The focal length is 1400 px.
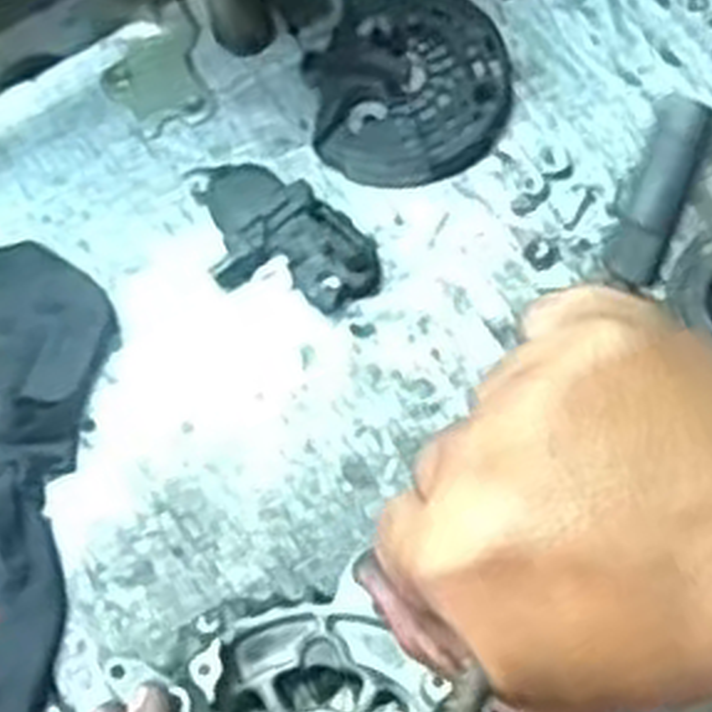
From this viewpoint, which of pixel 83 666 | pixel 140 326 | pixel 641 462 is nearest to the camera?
pixel 641 462

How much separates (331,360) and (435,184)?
11.2 cm

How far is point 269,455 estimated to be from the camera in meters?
0.69

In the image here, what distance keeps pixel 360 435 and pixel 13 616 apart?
17.8cm

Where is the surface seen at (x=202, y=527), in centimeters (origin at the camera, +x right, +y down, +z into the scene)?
(-7.2, 8.1, 67.7)

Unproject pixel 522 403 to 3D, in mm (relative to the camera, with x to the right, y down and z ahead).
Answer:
(41, 12, 342)

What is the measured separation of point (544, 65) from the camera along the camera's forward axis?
76.2 centimetres

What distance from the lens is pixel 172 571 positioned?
2.193 ft

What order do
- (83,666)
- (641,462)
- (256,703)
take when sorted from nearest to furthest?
1. (641,462)
2. (256,703)
3. (83,666)

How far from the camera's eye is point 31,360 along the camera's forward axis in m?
0.69

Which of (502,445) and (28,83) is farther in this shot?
(28,83)

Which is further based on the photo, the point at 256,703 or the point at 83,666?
the point at 83,666

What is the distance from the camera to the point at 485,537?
33.7 cm

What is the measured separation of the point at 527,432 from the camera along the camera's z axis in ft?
1.11

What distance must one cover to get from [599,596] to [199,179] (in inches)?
18.19

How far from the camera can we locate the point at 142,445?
2.285ft

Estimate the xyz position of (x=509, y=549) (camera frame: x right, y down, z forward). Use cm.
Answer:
(3.7, 4.7, 33.6)

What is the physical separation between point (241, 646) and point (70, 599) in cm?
19.3

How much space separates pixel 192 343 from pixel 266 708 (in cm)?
26.3

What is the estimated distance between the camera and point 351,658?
490 mm

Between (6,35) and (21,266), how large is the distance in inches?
4.99

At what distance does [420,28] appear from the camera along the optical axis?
0.77 m

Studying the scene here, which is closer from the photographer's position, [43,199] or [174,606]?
[174,606]
